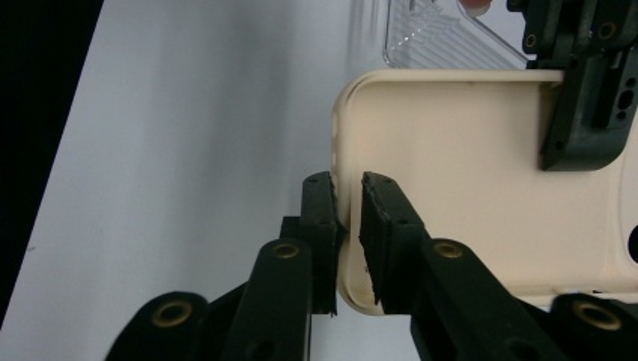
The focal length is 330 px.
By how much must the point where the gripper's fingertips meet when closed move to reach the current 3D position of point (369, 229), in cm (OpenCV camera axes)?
(0.4, 0.6, -2.8)

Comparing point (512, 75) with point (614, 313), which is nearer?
point (614, 313)

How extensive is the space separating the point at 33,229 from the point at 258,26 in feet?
0.530

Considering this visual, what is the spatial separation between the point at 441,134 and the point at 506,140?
0.021 metres

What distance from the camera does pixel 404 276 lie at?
0.073 metres

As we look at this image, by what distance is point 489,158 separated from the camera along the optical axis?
10.2 cm

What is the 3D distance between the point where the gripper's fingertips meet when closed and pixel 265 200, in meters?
0.088

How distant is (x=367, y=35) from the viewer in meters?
0.260

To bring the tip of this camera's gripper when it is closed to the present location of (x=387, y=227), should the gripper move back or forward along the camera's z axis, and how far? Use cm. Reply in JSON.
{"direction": "back", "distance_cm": 4.0}

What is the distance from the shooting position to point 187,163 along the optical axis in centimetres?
17.2

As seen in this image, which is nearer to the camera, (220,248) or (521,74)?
(521,74)

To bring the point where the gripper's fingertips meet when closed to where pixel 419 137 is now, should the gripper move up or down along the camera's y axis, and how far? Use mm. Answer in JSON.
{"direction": "up", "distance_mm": 19}

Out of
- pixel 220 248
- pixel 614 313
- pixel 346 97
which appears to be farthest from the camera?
pixel 220 248

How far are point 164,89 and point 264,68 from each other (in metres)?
0.062

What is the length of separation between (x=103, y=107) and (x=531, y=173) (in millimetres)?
182

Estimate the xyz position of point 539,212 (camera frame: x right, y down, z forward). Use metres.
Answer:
(0.072, 0.011, 0.106)

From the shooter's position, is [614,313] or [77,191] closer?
[614,313]

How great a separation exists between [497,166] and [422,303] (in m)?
0.058

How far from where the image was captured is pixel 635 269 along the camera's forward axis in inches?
4.47

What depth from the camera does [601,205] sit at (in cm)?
10.9

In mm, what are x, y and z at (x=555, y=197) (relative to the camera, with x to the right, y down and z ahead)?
(78, 6, 106)

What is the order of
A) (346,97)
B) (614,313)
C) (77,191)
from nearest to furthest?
(614,313) → (346,97) → (77,191)

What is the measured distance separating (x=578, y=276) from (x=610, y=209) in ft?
0.081

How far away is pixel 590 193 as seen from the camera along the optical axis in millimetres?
108

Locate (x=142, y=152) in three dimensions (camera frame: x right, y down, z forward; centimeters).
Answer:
(-8.7, -1.3, 16.2)

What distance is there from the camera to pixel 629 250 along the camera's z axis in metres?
0.113

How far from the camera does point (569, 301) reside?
0.185ft
